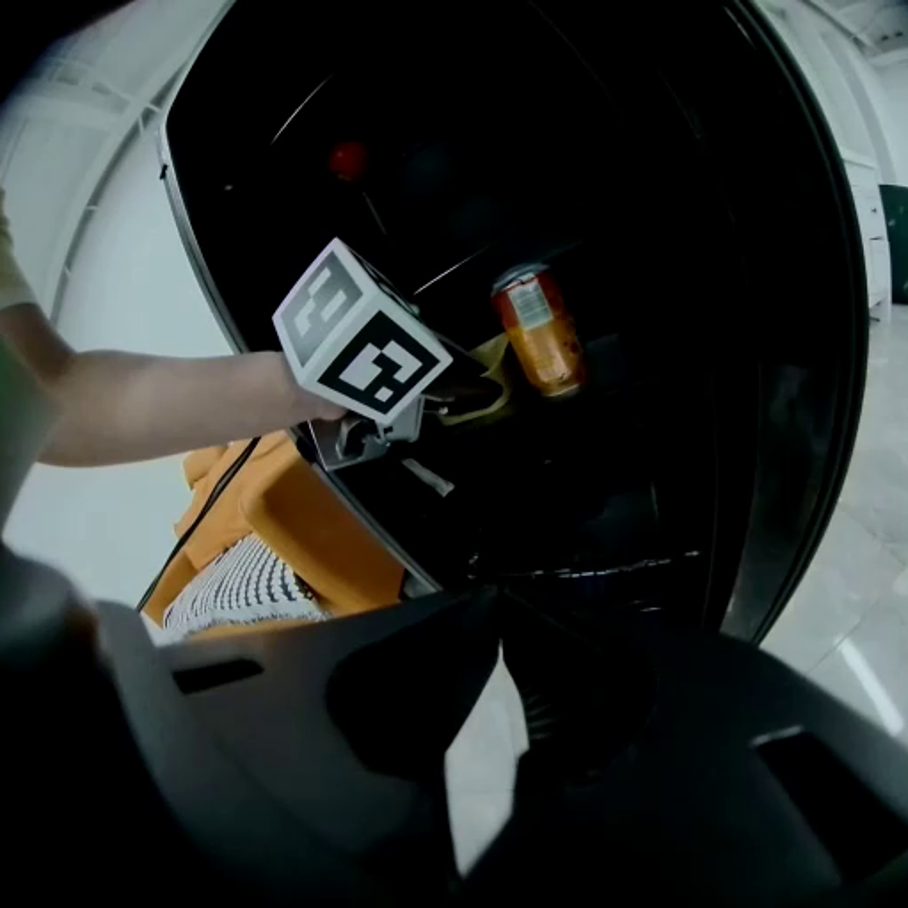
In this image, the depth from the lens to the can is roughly 22 centimeters.
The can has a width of 6 centimeters.
